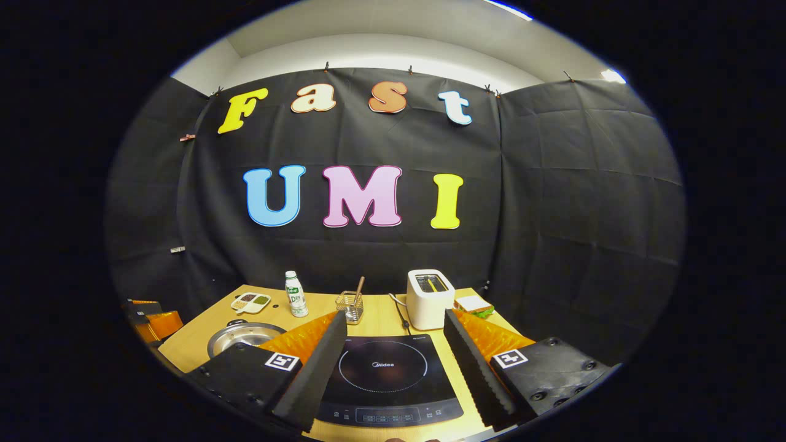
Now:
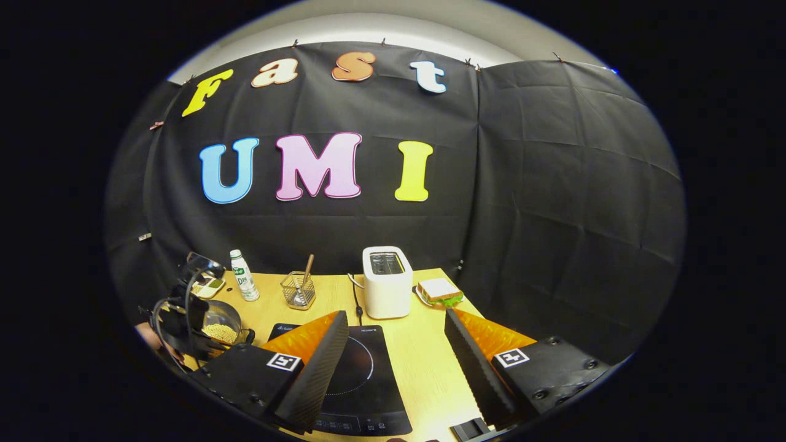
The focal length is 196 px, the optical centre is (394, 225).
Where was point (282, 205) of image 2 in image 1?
[328, 231]
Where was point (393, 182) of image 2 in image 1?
[430, 212]
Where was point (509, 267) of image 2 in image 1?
[532, 285]
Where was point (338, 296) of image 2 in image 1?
[382, 312]
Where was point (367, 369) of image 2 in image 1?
[422, 368]
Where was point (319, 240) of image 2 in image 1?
[363, 263]
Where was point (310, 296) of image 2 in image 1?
[360, 312]
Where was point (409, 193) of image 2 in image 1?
[443, 221]
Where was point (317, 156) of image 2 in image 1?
[362, 187]
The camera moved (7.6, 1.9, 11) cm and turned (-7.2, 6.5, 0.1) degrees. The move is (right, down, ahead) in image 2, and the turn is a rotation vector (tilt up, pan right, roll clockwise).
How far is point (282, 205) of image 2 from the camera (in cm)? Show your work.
In image 1: (328, 231)
Lens distortion: too large to triangulate
Depth by eye ≈ 76.1 cm
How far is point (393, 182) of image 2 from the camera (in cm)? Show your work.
In image 1: (430, 212)
Lens distortion: small
Corrected for the turn = (430, 212) rotated by (7.2, -6.5, -0.1) degrees = (408, 187)
Disparity in x = 408 − 393 = 15 px
Pixels from centre = 408 − 394 = 14 px
Depth = (focal length × move right − pixels from centre × move ahead) / disparity = (196 × 7.6 − 14 × 11) / 15 = (1489.6 − 154) / 15 = 1335.6 / 15 = 89.0 cm
